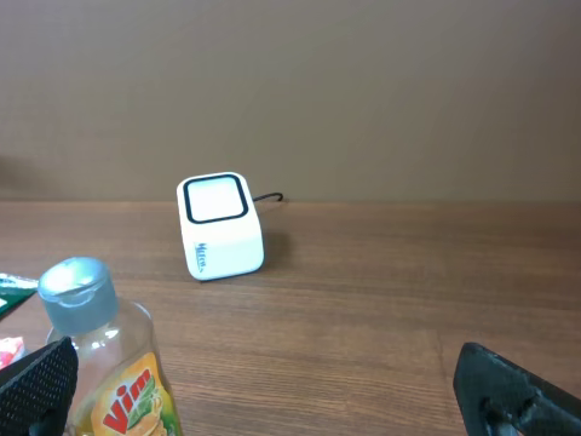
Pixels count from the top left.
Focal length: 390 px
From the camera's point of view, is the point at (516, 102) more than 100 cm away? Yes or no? no
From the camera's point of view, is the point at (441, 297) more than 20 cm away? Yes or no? yes
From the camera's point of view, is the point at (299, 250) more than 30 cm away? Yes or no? yes
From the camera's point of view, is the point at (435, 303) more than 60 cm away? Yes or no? no
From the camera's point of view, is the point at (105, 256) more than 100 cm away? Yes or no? no
